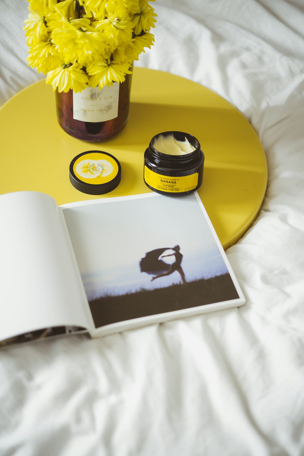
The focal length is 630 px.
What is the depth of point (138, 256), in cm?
84.4
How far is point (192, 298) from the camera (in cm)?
80.9
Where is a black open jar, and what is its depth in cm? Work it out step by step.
Location: (173, 167)
Endpoints: (143, 179), (203, 154)
Apparent span = sqrt((203 - 143)^2 + (179 - 154)^2) = 65 px
True span ≈ 9.1 cm
Depth = focal length * true span / apparent span = 630 * 9.1 / 65 = 88.2 cm
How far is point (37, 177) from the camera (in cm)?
93.1
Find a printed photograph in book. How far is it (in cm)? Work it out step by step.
Location: (146, 256)
Endpoints: (71, 241), (230, 274)
Apparent span = sqrt((230 - 71)^2 + (274 - 241)^2) = 162 px
True span ≈ 21.7 cm
Depth = focal length * true span / apparent span = 630 * 21.7 / 162 = 84.4 cm
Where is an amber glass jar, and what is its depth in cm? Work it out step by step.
Location: (95, 112)
Endpoints: (58, 122), (129, 101)
Apparent span = sqrt((129 - 58)^2 + (122 - 101)^2) = 74 px
True span ≈ 11.0 cm
Depth = focal length * true span / apparent span = 630 * 11.0 / 74 = 93.6 cm
